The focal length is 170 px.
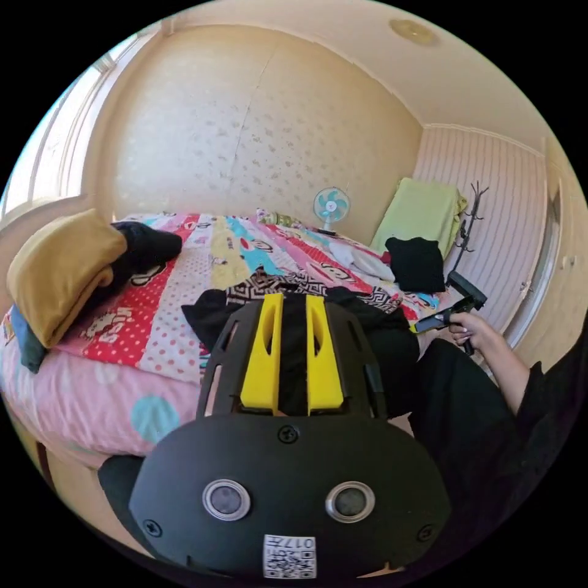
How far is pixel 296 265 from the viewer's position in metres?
0.703

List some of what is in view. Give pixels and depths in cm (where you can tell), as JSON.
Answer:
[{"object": "walls", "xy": [245, 141]}, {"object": "bed", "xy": [153, 343], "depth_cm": 20.6}, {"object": "little fan", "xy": [331, 205], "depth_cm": 156.1}]

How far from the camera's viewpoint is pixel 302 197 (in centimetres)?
165.3

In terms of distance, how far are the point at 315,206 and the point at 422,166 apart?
2096mm

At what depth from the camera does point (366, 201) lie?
1.958 m

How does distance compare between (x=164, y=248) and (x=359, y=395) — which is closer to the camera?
(x=359, y=395)

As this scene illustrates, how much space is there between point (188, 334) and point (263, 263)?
420mm

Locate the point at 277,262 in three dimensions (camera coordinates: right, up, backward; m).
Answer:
(-0.078, 0.151, -0.671)

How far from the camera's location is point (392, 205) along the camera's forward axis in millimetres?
2048

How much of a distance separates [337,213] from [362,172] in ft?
2.634

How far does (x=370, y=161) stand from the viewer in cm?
162.8

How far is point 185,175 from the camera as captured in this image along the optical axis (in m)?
1.078

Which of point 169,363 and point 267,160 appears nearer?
point 169,363

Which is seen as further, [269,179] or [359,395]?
[269,179]

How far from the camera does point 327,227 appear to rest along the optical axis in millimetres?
1733

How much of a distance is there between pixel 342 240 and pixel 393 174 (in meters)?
1.562

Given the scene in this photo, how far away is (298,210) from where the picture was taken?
67.78 inches

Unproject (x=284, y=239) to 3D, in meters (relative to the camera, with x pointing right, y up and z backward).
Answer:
(-0.078, 0.382, -1.047)
